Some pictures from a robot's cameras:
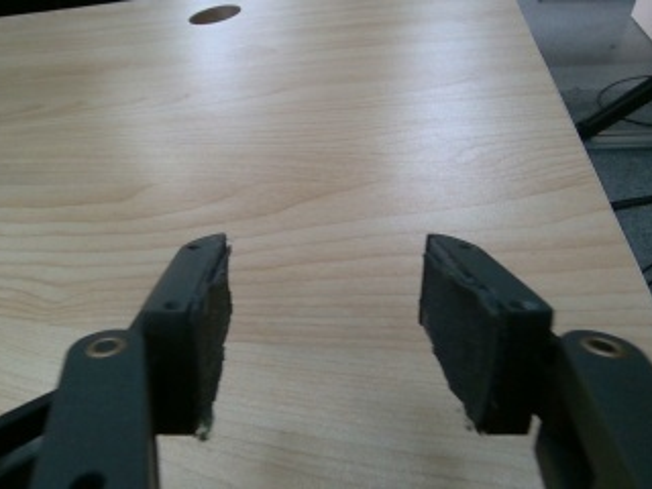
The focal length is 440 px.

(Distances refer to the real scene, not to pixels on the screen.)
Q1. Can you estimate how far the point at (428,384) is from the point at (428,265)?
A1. around 4.9cm

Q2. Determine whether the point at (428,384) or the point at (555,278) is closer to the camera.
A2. the point at (428,384)

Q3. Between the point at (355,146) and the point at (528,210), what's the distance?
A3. around 8.5cm

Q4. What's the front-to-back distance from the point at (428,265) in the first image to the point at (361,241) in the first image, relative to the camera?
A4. around 7.6cm

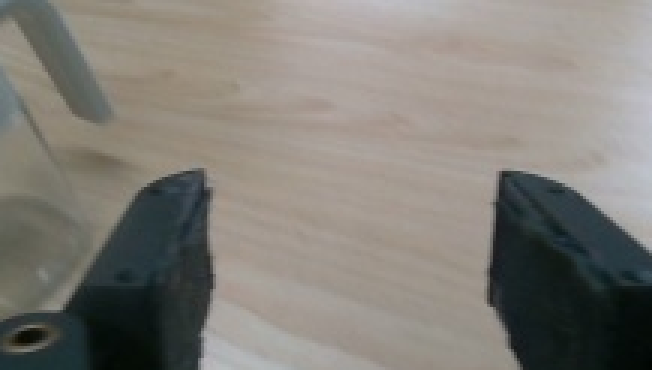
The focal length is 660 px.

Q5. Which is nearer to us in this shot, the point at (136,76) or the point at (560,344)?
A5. the point at (560,344)

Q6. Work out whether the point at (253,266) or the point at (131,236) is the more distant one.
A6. the point at (253,266)

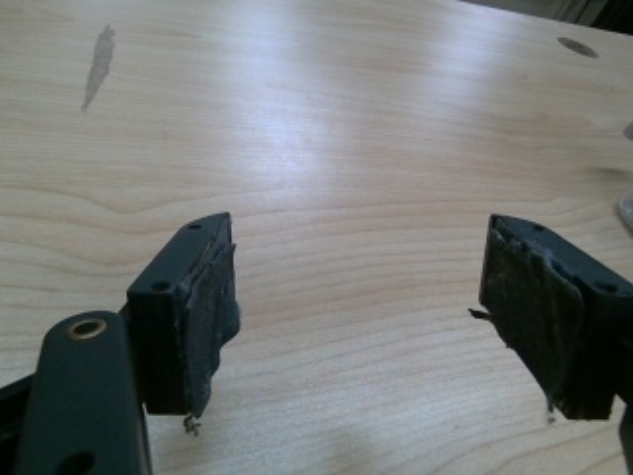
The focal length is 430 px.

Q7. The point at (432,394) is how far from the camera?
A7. around 13.8cm

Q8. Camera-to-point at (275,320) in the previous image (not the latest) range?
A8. around 22.1cm

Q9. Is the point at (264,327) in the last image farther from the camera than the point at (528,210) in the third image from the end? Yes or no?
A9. no

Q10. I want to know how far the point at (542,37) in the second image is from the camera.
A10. around 31.4cm

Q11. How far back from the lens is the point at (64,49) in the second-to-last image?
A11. around 24.2cm

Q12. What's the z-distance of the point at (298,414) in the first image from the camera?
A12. around 12.6cm

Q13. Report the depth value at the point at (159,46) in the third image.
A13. around 24.6cm

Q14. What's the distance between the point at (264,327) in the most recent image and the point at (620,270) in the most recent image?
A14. around 18.1cm

